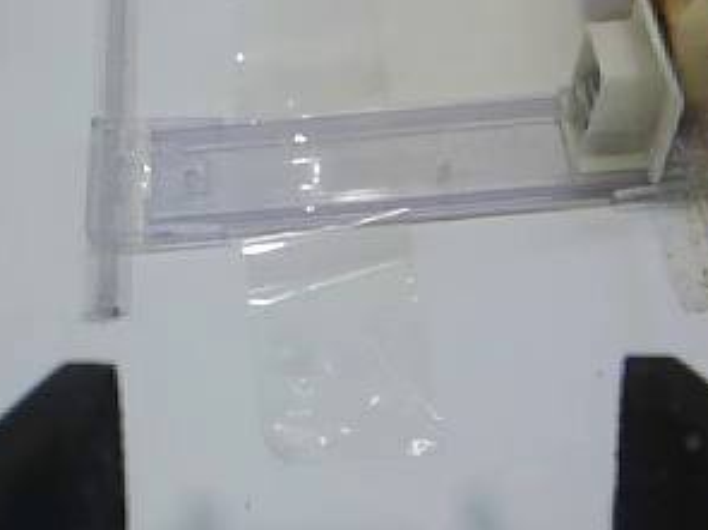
Relative to the camera, the spot at pixel (632, 444) sits at a depth of 11.4cm.
From the viewpoint of this photo, the spot at pixel (342, 73) is 34.2cm away.
As for the spot at pixel (58, 495) and the spot at pixel (457, 324), the farther away is the spot at pixel (457, 324).
Of the spot at pixel (75, 492) and the spot at pixel (226, 454), nearest the camera position is the spot at pixel (75, 492).
Seen from the camera, the spot at pixel (411, 173) lies at a depth of 32.4cm.
The actual distance between the spot at pixel (632, 444) and the spot at pixel (457, 324) is close to 18.9cm.
The distance separating the spot at pixel (342, 73) and the spot at pixel (75, 492) is roughly 25.1cm.
